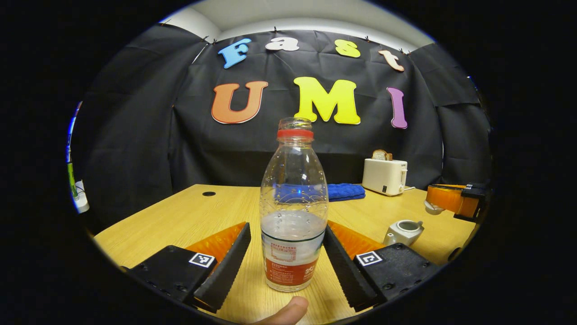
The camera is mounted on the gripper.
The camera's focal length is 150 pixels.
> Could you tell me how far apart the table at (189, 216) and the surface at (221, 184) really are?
37.8 cm
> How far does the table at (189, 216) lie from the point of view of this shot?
26.2 cm
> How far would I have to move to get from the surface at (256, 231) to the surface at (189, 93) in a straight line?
82.2 cm
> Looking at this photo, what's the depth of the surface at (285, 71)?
62.4 cm
